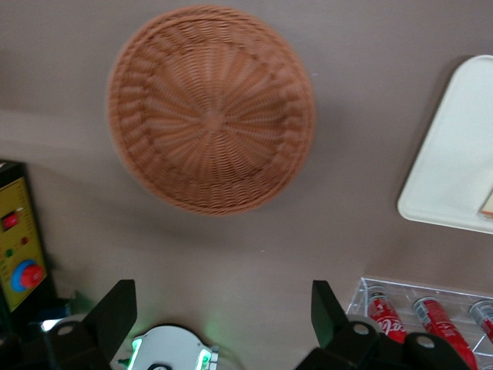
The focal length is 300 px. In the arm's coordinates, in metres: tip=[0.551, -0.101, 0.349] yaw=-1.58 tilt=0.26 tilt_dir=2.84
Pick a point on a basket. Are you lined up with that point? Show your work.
Basket: at (211, 104)
Spot straight below the gripper: (255, 135)
Offset right in the picture ~ -0.067 m
Offset up in the picture ~ 0.048 m
Picture right, in the arm's axes = (cos(yaw), sin(yaw)) = (cos(-1.58), sin(-1.58)) = (-0.009, -1.000)
Picture up, in the arm's axes = (-sin(yaw), cos(yaw)) = (1.000, -0.009)
Move = offset right * picture right + offset up * picture up = -0.067 * (-0.009, -1.000) + 0.048 * (1.000, -0.009) = (0.049, 0.067) m
Goal = tip + move = (0.551, -0.101) + (0.049, 0.067) = (0.600, -0.034) m
Length of the move = sqrt(0.049**2 + 0.067**2) = 0.083 m
Lined up (within 0.02 m)? 0.083 >= 0.02, so no
